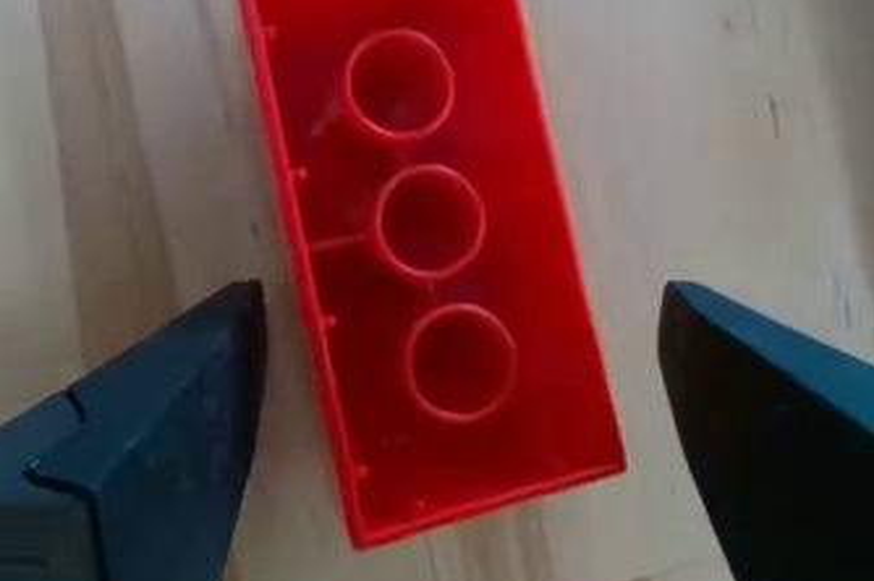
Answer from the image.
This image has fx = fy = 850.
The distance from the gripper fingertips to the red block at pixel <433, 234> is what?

About 19 mm

